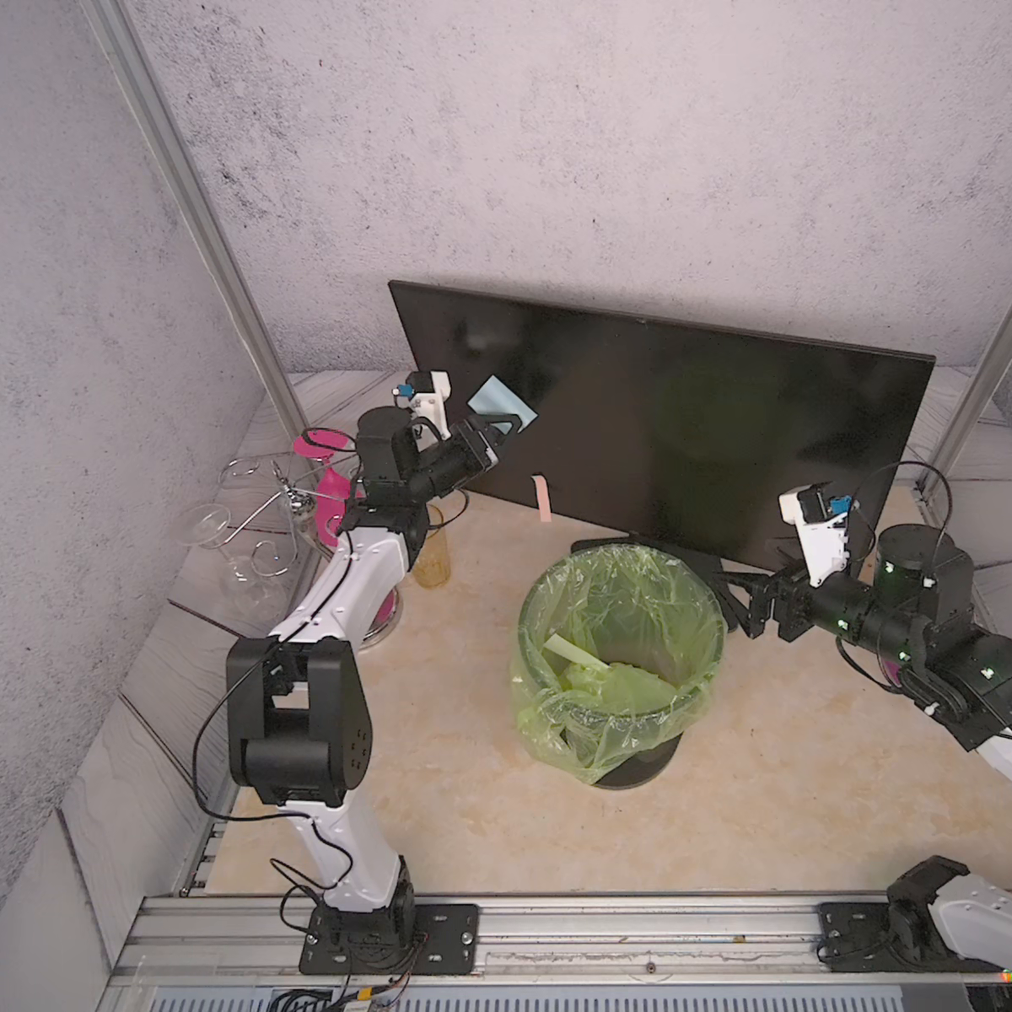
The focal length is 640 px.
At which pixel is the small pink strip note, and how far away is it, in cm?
(544, 503), 93.1 cm
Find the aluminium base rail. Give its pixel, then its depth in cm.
(464, 940), 74.2 cm
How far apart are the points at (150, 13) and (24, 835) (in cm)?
88.4
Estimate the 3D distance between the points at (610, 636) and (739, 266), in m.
0.57
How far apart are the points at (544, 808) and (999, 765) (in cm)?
56.0
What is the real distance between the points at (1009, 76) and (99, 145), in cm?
105.9
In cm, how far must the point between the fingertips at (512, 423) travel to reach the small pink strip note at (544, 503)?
13.5
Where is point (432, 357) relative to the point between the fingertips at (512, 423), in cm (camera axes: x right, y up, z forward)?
-10.6, 8.6, -0.5
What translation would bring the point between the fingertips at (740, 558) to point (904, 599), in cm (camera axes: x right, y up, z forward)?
9.1, -2.5, -17.7
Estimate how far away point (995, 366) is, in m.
1.03
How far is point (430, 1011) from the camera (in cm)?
70.7
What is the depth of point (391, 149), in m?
0.83
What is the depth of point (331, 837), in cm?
55.3
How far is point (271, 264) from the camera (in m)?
0.94
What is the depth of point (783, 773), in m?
0.88
